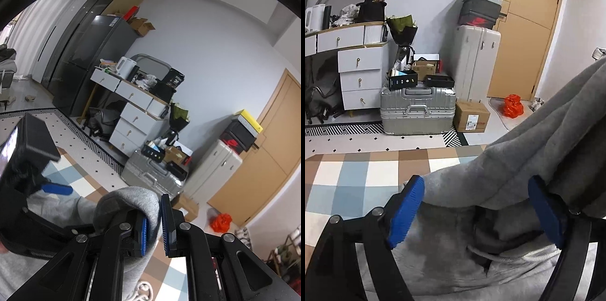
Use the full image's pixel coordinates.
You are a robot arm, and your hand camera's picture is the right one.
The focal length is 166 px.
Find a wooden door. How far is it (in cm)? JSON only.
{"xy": [529, 27], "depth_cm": 159.1}
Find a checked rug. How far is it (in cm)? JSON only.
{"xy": [341, 180], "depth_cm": 27.6}
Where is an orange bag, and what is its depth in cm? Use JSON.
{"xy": [513, 109], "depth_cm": 162.2}
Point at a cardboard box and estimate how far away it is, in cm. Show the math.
Location: (472, 119)
Endpoints: (470, 132), (473, 101)
Apparent size = sqrt((473 - 470)^2 + (132 - 101)^2) = 31 px
Actual size ≈ 24.6 cm
Depth = focal length * actual size / apparent size = 166 * 24.6 / 31 = 131.7 cm
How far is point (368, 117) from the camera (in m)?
1.150
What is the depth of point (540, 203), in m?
0.090
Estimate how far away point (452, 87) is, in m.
1.140
